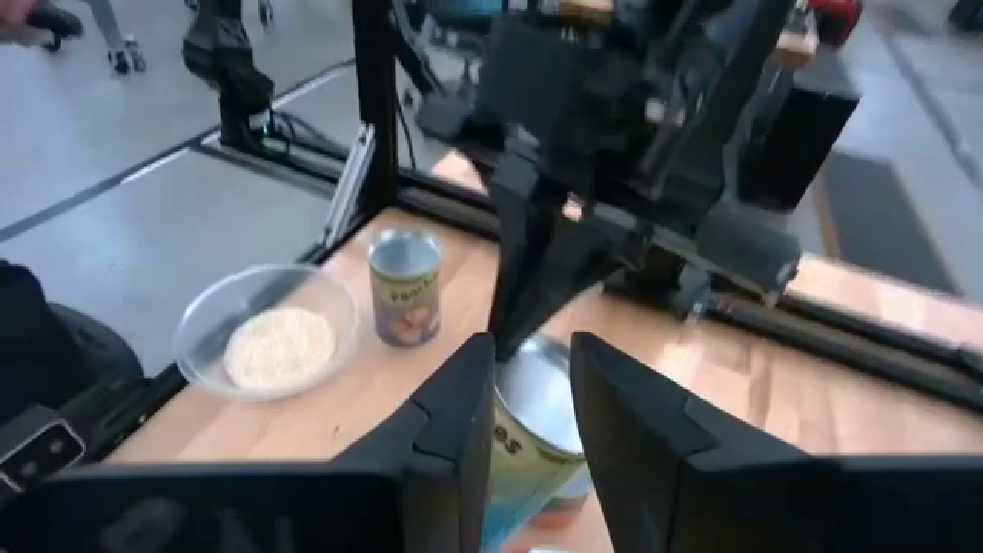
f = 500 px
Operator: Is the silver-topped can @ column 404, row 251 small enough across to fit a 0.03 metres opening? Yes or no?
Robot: No
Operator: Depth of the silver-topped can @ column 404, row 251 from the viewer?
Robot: 0.45 metres
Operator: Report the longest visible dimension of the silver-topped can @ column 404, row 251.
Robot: 0.11 metres
